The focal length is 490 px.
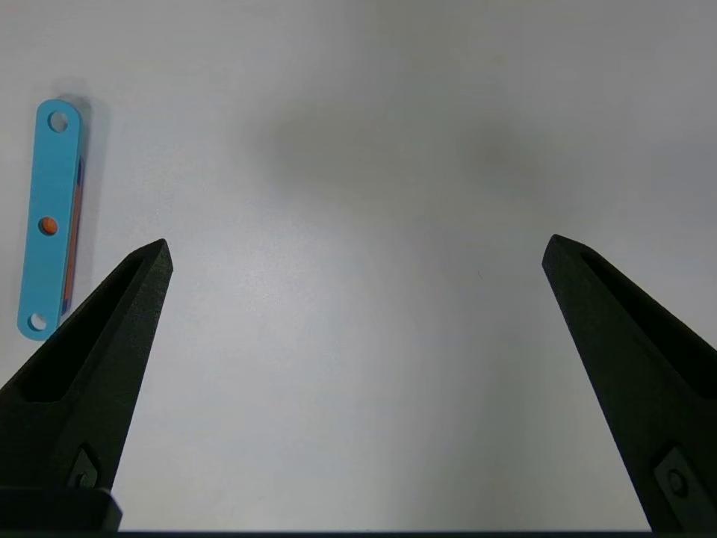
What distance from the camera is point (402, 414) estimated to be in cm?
27.4

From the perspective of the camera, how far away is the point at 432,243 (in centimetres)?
25.6

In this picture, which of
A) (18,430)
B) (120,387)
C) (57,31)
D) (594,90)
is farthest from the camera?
(594,90)

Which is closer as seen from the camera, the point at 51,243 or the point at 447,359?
the point at 51,243

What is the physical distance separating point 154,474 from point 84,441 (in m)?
0.22

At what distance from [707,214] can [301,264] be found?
0.701 ft

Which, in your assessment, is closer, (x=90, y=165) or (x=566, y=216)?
(x=90, y=165)

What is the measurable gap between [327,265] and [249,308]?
0.05 meters

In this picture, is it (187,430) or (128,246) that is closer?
(128,246)

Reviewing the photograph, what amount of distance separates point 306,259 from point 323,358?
0.06m

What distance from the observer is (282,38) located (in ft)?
0.75

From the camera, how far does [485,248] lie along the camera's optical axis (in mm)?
260

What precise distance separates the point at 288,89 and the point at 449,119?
0.263 feet

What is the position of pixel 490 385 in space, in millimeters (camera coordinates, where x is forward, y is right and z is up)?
(275, 72, -64)

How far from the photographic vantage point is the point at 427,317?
0.867 feet

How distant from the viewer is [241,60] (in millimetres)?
229

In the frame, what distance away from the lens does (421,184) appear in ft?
0.82

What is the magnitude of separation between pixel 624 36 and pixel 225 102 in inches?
7.67

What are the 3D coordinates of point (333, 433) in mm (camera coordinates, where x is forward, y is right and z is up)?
(272, -14, -93)

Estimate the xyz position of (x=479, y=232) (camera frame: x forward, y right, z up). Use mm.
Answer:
(257, 62, 19)

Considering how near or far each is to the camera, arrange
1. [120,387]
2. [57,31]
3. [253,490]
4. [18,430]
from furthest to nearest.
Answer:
[253,490], [57,31], [120,387], [18,430]

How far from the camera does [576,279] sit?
0.366ft

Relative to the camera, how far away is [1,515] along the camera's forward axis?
57 mm
